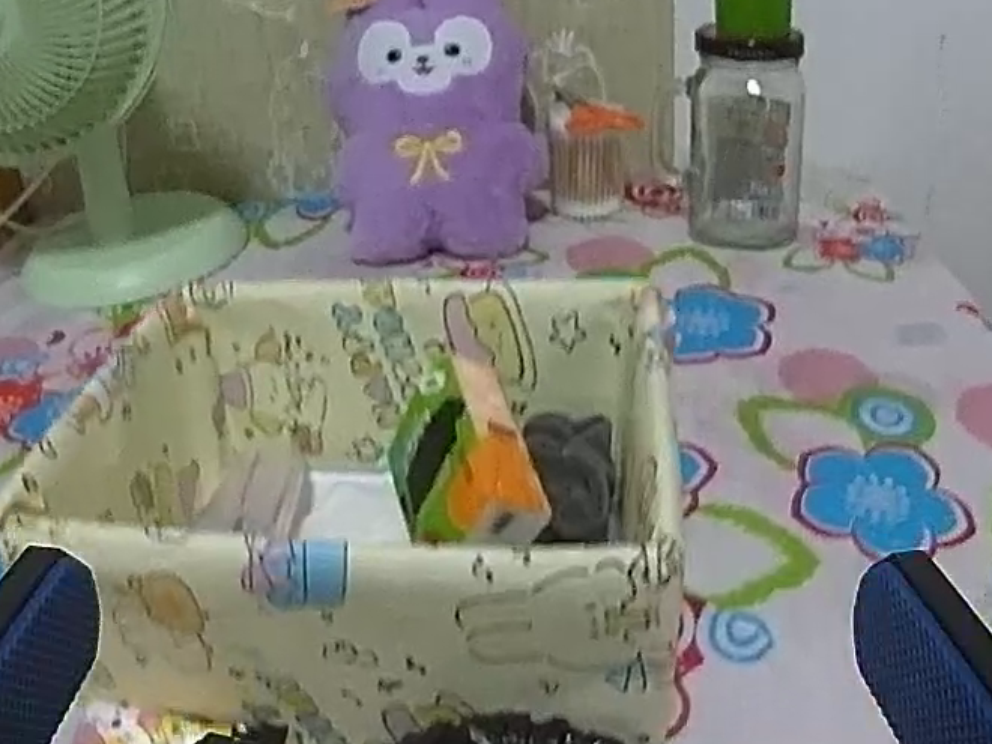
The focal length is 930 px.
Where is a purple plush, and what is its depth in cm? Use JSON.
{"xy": [427, 122], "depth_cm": 58.7}
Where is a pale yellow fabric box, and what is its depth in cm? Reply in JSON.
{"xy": [362, 618], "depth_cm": 22.7}
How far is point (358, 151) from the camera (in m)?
0.602
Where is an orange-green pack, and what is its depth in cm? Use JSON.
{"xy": [465, 459], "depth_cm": 28.1}
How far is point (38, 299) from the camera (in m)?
0.599
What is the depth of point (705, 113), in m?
0.569
